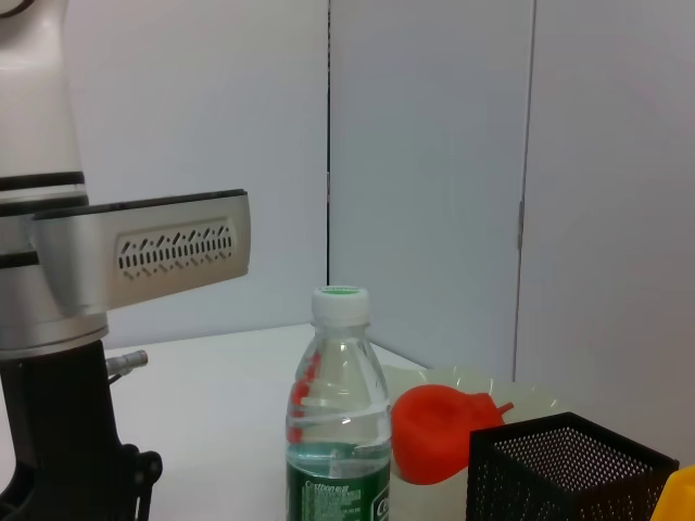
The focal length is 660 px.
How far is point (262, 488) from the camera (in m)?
0.505
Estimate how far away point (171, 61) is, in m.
0.843
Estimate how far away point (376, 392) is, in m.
0.363
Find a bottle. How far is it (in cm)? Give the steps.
Location: (339, 422)
Opposite edges: (288, 403), (389, 403)
Apparent span = 389 − 288 = 101 px
Actual span ≈ 5.6 cm
Depth = focal length × actual span ÷ apparent span = 660 × 5.6 ÷ 101 = 36.6 cm
